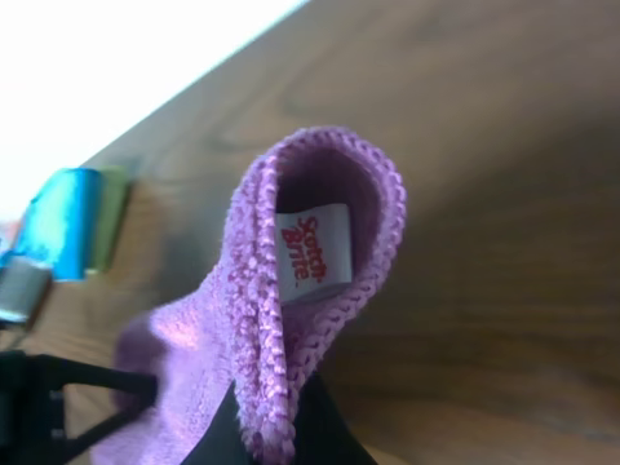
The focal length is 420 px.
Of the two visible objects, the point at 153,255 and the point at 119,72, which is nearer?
the point at 153,255

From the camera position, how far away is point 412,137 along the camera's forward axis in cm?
21.4

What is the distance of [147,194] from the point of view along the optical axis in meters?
0.42

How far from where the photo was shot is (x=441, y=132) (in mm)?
204

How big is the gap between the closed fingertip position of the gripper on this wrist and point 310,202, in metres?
0.04

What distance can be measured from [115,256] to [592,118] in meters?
0.40

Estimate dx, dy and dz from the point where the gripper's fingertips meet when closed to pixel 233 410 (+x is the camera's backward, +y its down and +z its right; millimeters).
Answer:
(29, -6, -3)

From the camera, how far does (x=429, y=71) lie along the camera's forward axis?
22.3cm

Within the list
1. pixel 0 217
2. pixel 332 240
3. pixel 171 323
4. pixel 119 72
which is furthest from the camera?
pixel 0 217

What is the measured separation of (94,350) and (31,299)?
0.491ft

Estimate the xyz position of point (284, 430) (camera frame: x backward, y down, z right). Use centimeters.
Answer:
(-6.2, 2.9, -0.4)

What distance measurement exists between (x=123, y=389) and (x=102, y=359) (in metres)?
0.12

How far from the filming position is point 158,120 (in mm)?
479

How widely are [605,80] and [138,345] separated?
0.985 feet

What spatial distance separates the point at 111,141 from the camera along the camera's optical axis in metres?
0.58

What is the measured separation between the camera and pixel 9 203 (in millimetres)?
897

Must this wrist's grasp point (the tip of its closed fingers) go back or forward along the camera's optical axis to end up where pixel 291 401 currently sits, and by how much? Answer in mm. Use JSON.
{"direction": "back", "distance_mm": 27}

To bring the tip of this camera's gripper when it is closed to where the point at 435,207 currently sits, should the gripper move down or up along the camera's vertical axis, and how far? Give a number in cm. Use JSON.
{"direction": "up", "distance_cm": 4.6}

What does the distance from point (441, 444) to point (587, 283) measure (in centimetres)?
7.4

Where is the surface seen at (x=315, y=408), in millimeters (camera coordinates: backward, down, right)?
(-67, 28, 1)

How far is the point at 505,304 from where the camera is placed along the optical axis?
0.16 m

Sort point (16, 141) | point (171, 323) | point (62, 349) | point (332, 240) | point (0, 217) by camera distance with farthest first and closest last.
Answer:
point (0, 217)
point (16, 141)
point (62, 349)
point (171, 323)
point (332, 240)

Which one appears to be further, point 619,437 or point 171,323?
point 171,323

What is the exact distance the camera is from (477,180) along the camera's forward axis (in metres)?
0.18

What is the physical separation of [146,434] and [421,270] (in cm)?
19.8

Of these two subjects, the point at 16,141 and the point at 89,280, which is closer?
the point at 89,280

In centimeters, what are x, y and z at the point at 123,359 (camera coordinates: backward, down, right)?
(-30.3, 9.6, -14.1)
